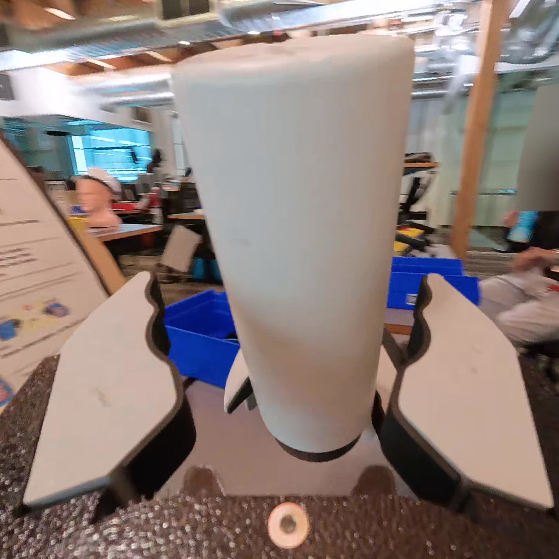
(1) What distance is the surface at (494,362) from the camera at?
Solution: 3.1 in
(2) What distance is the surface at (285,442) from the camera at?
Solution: 7.1 in
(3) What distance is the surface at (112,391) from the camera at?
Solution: 2.9 in
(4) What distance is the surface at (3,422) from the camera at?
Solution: 2.7 in
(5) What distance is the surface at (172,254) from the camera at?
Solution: 142.1 in
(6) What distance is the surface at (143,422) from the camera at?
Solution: 2.6 in
